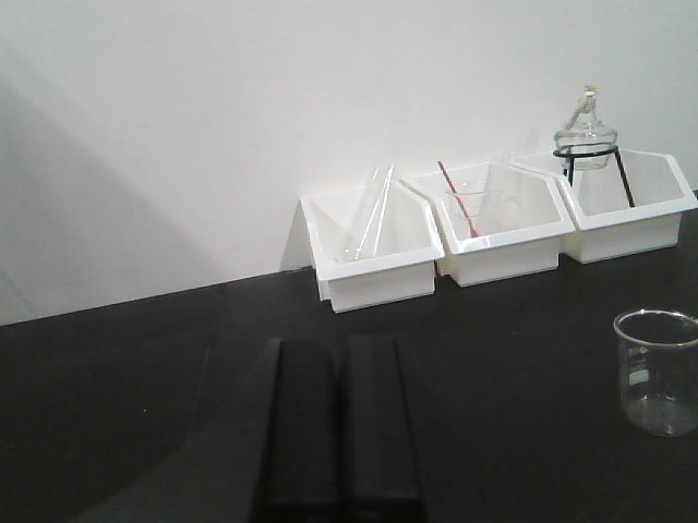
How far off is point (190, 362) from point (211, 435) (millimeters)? They're about 552 millimeters apart.
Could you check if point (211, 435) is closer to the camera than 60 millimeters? No.
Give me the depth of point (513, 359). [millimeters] About 501 millimeters from the camera.
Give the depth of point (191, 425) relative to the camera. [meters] The depth is 0.485 meters.
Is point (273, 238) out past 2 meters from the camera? No.
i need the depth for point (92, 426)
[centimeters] Depth: 50.8 centimeters.
